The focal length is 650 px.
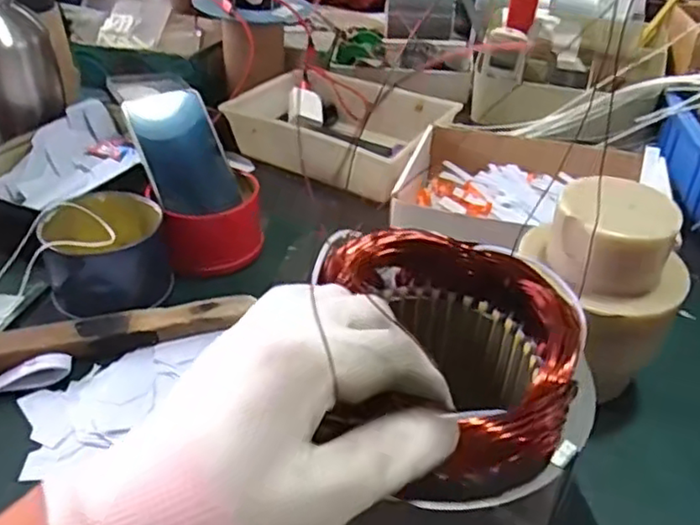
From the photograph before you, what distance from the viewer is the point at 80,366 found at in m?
0.499

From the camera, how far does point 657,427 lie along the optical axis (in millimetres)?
483

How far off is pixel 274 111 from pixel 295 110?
0.116 ft

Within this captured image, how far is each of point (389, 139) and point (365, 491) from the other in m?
0.638

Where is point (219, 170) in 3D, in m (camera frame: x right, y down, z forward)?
(-0.129, -0.091, 0.639)

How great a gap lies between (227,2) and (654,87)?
54.6 centimetres

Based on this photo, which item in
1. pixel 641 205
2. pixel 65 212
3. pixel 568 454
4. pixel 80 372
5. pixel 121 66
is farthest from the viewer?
pixel 121 66

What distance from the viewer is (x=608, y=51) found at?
85.3cm

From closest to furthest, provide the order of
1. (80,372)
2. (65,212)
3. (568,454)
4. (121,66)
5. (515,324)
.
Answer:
(568,454)
(515,324)
(80,372)
(65,212)
(121,66)

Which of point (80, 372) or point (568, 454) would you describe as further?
point (80, 372)

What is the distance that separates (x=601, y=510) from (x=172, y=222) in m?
0.395

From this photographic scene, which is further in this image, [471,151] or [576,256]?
[471,151]

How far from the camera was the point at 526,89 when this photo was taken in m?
0.857

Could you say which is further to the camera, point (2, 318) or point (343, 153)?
point (343, 153)

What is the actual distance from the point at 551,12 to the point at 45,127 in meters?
0.680

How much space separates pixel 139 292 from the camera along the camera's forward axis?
1.812 ft

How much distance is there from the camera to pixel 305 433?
227 millimetres

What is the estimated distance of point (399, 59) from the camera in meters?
1.011

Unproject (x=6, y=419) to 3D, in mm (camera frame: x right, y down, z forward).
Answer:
(-259, 118, 488)

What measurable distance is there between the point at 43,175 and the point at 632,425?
2.009 feet

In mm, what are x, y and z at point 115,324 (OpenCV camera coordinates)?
(-189, 50, 521)

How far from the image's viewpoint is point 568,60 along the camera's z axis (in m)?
0.829

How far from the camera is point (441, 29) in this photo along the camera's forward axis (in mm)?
1059
